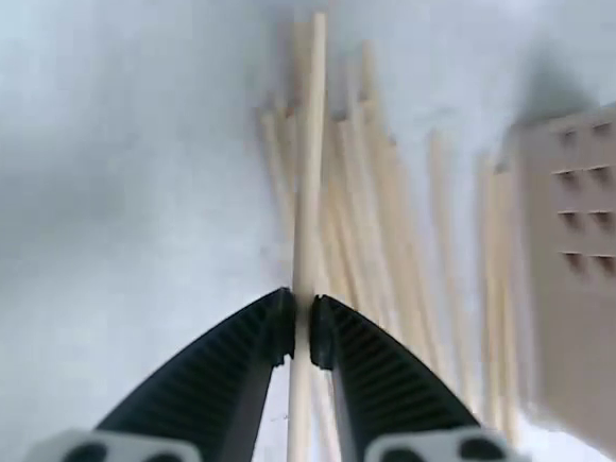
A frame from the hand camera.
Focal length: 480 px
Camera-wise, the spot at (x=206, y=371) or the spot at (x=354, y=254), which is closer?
spot at (x=206, y=371)
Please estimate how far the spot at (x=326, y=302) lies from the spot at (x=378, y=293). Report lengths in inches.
3.0
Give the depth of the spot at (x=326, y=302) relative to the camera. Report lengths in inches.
5.1
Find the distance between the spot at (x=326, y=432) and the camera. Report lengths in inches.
7.7
